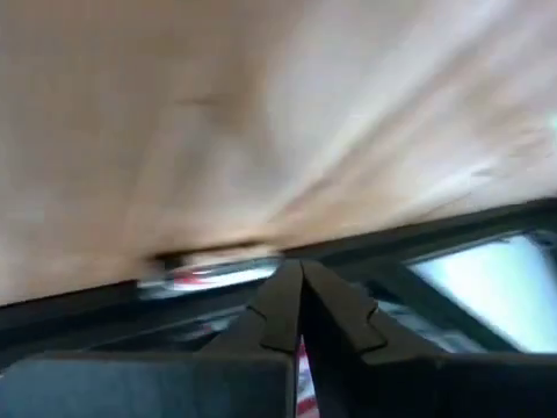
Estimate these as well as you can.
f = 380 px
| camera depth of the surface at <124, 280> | 14.7cm |
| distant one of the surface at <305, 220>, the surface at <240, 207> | The surface at <305, 220> |
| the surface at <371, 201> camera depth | 15.5cm |
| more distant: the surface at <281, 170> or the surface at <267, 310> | The surface at <281, 170> |
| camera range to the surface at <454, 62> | 7.4cm |
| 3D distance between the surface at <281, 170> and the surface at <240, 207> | 2.3cm |
